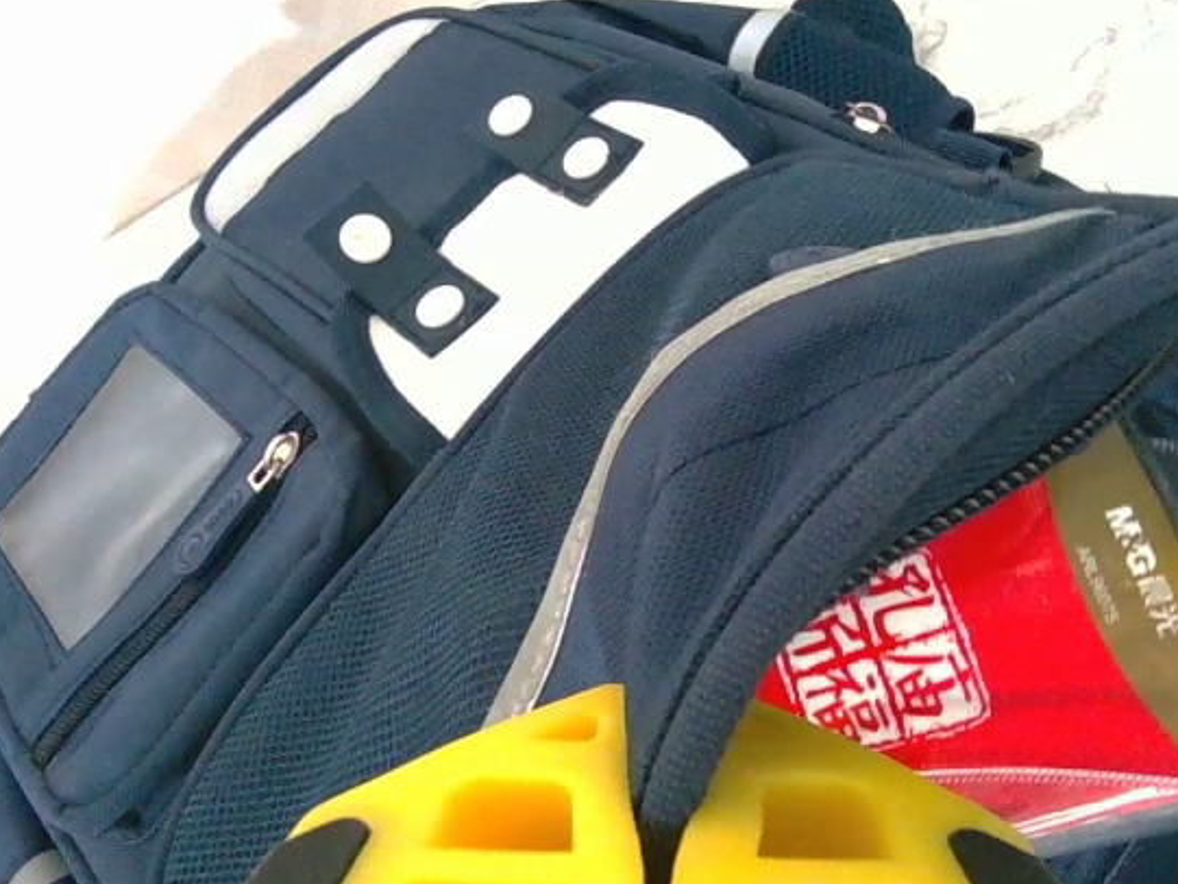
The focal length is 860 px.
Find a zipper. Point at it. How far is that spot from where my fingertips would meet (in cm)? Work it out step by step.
Where the fingertips would meet: pixel (656, 734), depth ≈ 9.5 cm
Zipper: pixel (218, 536), depth ≈ 23.6 cm
Ahead = object depth - fingertip depth = 23.6 - 9.5 = 14.1 cm
Right of the fingertips ≈ -12.0 cm
Down from the fingertips ≈ -1.1 cm
Straight-line distance = sqrt(ahead^2 + right^2 + down^2) = sqrt(14.1^2 + (-12.0)^2 + (-1.1)^2) = 18.5 cm
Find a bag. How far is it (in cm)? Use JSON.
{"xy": [512, 286], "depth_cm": 22.9}
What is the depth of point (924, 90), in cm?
26.7
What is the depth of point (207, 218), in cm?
28.5
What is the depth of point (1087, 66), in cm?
36.2
